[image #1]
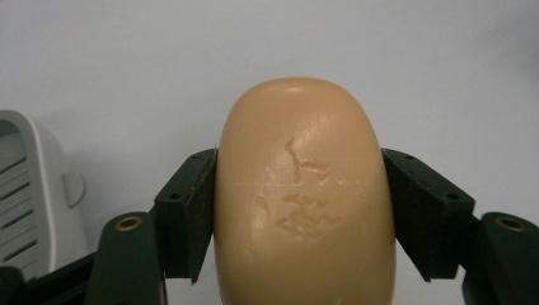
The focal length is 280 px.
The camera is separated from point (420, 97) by 23.8 centimeters.
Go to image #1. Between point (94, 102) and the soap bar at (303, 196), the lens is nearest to the soap bar at (303, 196).
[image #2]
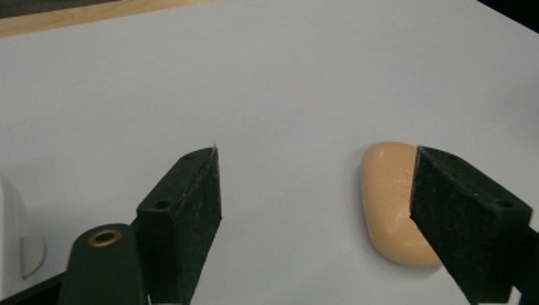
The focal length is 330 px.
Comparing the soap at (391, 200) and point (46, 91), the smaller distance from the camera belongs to the soap at (391, 200).
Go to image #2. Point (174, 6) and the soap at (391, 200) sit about 34.2 centimeters from each other.
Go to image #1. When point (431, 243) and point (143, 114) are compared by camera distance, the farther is point (143, 114).
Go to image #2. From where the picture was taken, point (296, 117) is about 27.8 centimeters away.
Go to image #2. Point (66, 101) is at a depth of 26.9 centimeters.
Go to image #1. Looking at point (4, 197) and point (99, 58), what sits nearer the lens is point (4, 197).
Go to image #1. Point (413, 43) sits 27.2 centimeters from the camera.
